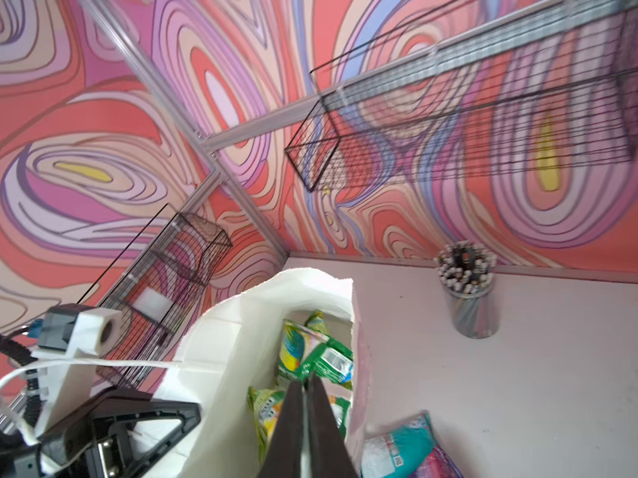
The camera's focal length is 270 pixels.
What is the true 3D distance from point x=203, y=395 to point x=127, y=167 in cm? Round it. Around 60 centimetres, point to point.
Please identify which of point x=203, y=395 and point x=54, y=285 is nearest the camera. That's point x=203, y=395.
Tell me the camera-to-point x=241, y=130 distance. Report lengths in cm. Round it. Roughly 66 centimetres from the viewpoint.
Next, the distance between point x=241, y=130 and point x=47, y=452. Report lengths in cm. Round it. About 63 centimetres, straight-line.
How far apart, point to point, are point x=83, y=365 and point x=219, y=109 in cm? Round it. Roughly 61 centimetres in a straight line.
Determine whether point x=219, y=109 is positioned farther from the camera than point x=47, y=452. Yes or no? yes
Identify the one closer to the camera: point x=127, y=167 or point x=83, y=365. Point x=83, y=365 is in front.
